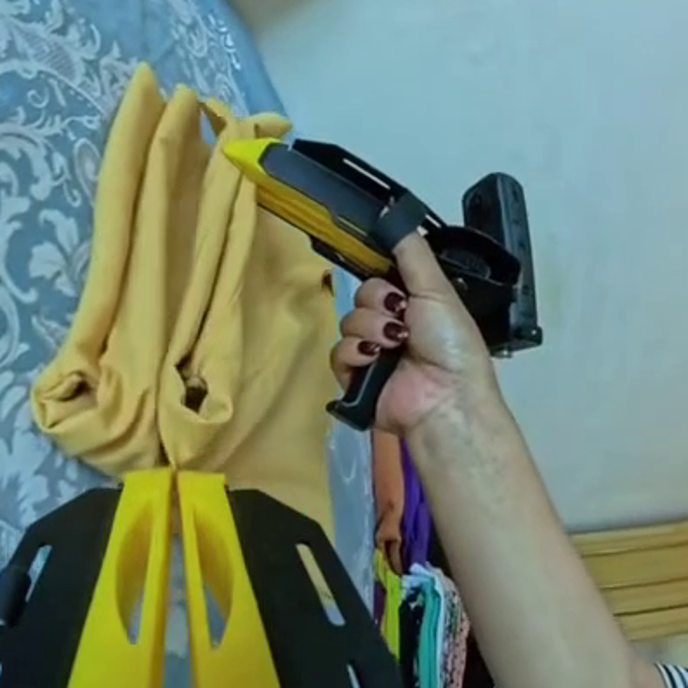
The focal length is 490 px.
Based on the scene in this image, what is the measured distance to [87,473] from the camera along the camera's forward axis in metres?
0.307

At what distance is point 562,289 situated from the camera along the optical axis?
6.954 ft

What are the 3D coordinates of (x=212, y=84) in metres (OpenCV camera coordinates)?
(-0.218, -0.534, 0.929)

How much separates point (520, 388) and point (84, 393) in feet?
7.981

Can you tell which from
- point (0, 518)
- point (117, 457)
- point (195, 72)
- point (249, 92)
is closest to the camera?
point (0, 518)

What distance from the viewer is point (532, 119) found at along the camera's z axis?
166.8cm

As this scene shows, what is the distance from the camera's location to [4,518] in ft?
0.722

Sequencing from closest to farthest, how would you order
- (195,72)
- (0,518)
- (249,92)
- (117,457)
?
(0,518)
(117,457)
(195,72)
(249,92)

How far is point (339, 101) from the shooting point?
1604 mm

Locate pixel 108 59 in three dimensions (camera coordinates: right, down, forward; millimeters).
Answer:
(-246, -368, 523)

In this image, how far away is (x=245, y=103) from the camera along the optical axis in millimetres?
1136

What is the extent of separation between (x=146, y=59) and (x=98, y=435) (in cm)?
60.2

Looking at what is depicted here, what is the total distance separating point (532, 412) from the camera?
8.509 feet

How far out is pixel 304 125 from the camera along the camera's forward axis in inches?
64.45

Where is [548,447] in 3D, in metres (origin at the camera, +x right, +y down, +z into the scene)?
(1.203, 0.513, 2.779)

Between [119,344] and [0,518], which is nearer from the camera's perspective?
[0,518]

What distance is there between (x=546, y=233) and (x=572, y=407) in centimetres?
104.8

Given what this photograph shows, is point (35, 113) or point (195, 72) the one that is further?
point (195, 72)

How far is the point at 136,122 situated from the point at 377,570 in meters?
1.576

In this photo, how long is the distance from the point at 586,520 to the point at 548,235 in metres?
2.266

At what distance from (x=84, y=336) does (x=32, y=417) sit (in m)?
0.079

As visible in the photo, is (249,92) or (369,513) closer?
(249,92)

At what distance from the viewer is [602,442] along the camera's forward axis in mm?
2766
